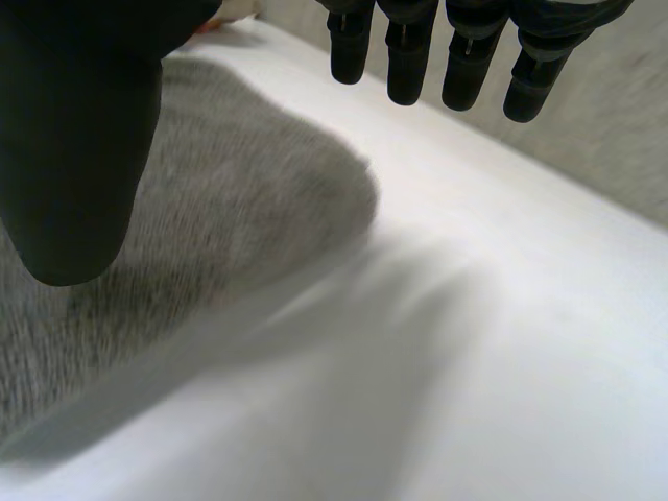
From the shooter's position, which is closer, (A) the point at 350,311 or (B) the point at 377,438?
(B) the point at 377,438

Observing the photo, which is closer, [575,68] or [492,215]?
[492,215]

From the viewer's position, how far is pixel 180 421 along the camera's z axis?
13.7cm

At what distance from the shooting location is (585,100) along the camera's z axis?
20.12 inches

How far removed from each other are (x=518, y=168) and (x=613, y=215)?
0.389 feet

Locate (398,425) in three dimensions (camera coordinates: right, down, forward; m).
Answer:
(0.026, 0.068, 0.157)

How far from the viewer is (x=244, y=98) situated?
0.375 metres

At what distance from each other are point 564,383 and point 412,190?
185mm

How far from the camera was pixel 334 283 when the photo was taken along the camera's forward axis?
0.215m

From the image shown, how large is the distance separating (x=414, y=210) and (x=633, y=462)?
0.634ft

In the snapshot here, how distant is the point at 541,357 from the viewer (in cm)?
21.4

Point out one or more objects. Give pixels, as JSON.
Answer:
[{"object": "towel", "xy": [209, 198]}]

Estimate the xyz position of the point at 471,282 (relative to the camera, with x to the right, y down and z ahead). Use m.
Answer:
(0.087, 0.022, 0.253)

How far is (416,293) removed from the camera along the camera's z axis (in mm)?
228

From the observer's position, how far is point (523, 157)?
1.872ft

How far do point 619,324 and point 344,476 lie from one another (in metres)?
0.226

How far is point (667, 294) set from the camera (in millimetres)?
329

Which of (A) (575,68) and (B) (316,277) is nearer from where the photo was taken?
(B) (316,277)
